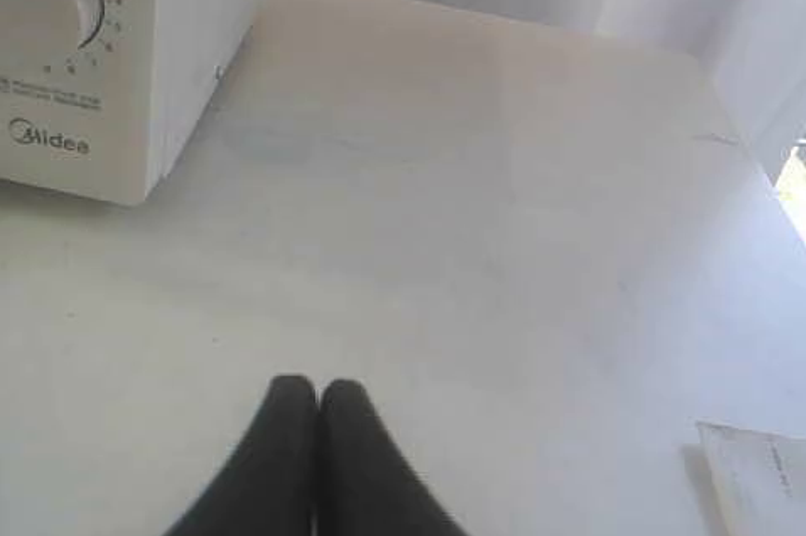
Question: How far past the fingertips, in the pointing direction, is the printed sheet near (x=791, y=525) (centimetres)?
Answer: 15.2

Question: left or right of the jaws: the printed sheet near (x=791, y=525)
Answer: right

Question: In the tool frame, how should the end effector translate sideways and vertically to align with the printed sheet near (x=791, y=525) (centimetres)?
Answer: right: 18.0, down: 14.6

